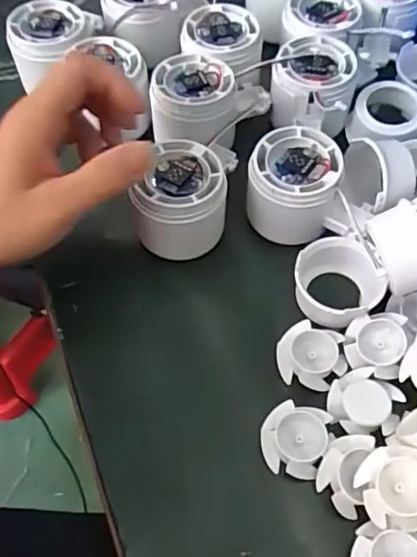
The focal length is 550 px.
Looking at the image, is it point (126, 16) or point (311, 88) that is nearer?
point (311, 88)

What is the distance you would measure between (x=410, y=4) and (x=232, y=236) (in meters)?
0.228

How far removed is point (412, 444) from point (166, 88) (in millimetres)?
267

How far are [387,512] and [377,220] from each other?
162mm

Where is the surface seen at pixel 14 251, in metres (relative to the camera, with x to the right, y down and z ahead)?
(-0.103, -0.014, 0.295)

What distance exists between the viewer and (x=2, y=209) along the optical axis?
285mm

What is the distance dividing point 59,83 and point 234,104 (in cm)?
13.1

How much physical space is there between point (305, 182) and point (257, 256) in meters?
0.063

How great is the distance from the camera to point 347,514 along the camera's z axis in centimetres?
26.8

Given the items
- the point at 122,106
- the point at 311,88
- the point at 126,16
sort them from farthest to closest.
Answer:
the point at 126,16, the point at 311,88, the point at 122,106

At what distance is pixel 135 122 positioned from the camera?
30.8 cm

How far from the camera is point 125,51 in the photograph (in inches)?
15.27

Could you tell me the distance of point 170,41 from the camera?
0.442 m

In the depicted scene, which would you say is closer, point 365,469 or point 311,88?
point 365,469

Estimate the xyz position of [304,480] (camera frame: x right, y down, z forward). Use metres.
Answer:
(0.050, 0.106, 0.277)

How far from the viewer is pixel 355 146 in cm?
36.0

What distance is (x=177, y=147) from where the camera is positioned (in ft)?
1.125

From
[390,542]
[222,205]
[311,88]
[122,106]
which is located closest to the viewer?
[390,542]

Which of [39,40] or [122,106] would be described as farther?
[39,40]

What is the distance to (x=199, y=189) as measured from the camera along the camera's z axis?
0.327 m

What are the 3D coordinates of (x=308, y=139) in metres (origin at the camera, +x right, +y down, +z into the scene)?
(0.063, -0.085, 0.348)

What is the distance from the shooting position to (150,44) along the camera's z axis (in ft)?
1.446
